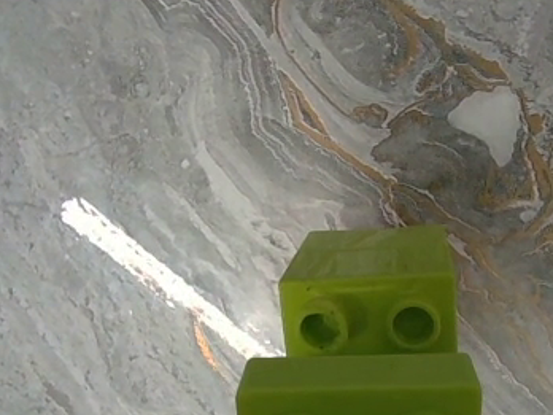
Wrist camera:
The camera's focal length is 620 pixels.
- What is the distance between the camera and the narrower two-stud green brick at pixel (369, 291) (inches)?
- 3.9 inches.
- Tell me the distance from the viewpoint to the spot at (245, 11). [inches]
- 7.0 inches.
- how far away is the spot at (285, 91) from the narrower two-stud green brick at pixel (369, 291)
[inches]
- 3.7 inches.
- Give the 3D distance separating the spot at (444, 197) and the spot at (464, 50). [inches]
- 1.6 inches.
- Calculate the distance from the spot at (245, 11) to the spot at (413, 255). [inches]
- 3.9 inches.
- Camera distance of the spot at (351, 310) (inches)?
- 4.0 inches.
